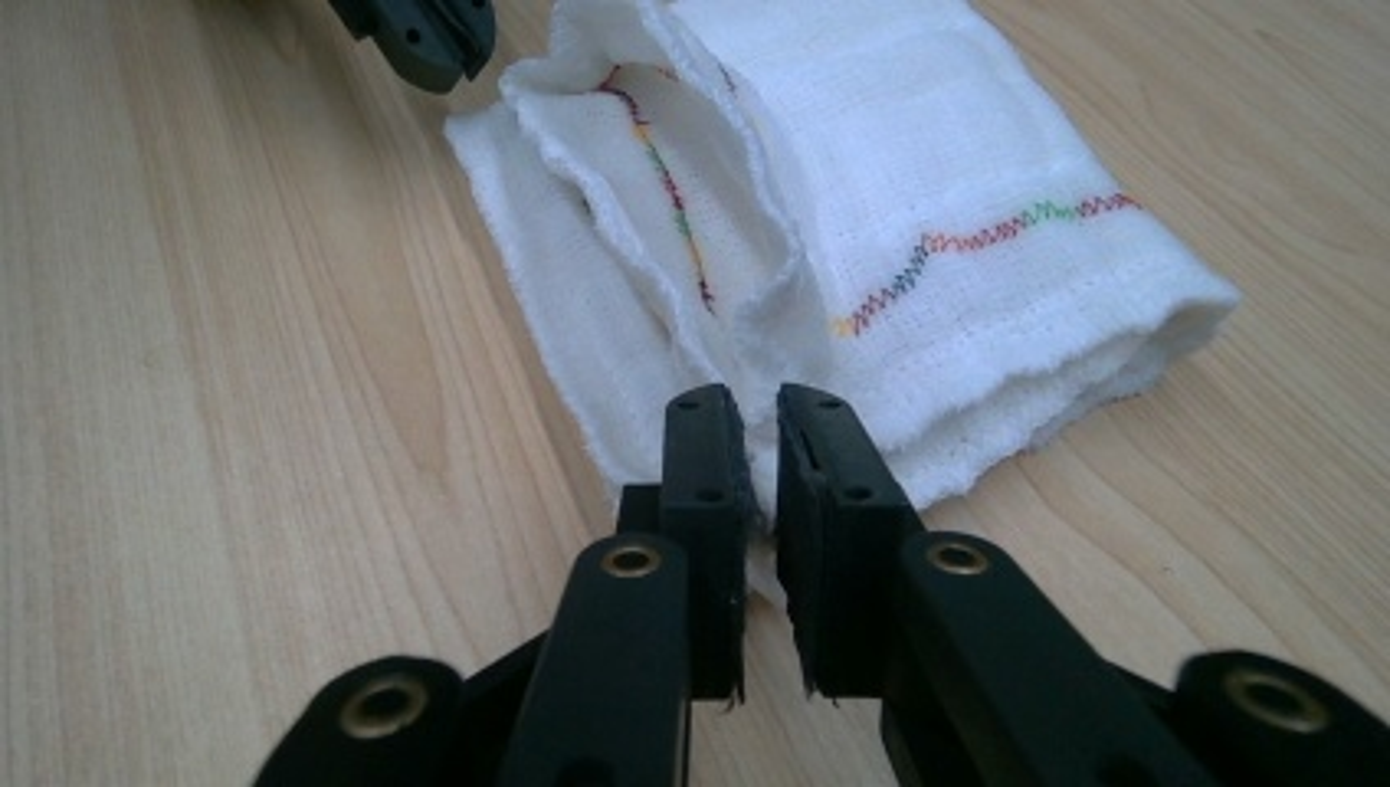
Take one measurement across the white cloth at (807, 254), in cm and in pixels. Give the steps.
Physical size ~ 13.5 cm
Endpoints: (503, 254), (1188, 254)
Size in pixels = 1188 - 503 = 685 px
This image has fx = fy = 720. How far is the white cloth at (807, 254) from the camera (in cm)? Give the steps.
Distance from the camera = focal length * physical size / size in pixels = 720 * 13.5 / 685 = 14.2 cm
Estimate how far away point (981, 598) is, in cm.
6.3
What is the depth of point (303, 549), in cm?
13.0
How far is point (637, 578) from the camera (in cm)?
6.6
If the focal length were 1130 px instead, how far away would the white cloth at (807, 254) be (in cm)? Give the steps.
Distance from the camera = focal length * physical size / size in pixels = 1130 * 13.5 / 685 = 22.3 cm
